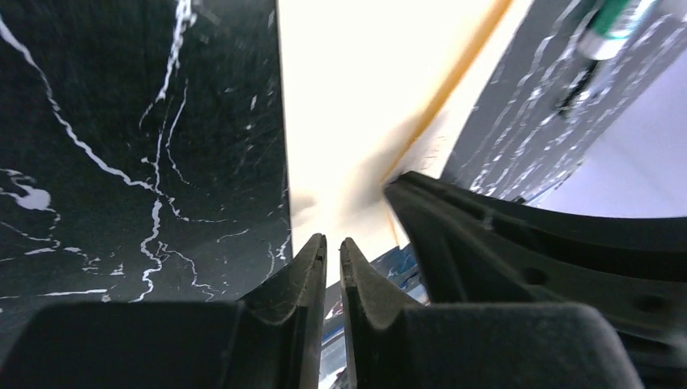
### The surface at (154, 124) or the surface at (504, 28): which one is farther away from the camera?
The surface at (504, 28).

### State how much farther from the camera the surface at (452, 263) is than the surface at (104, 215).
2.5 inches.

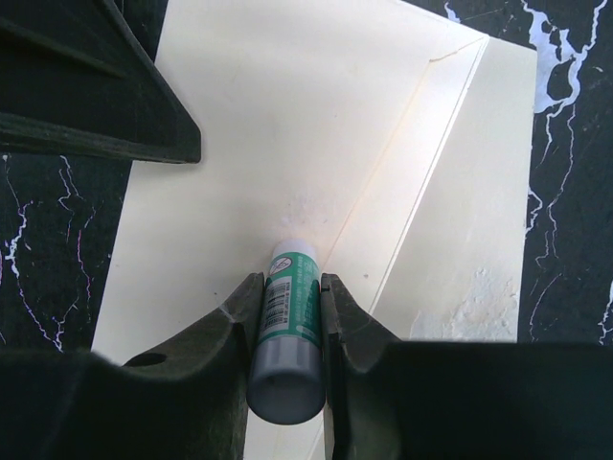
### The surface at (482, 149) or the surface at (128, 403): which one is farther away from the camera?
The surface at (482, 149).

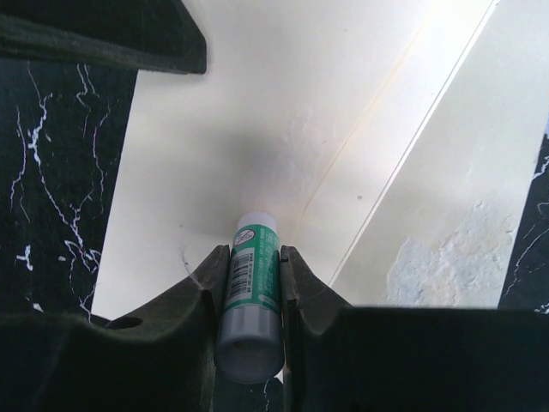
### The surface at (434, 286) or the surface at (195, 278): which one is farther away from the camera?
The surface at (434, 286).

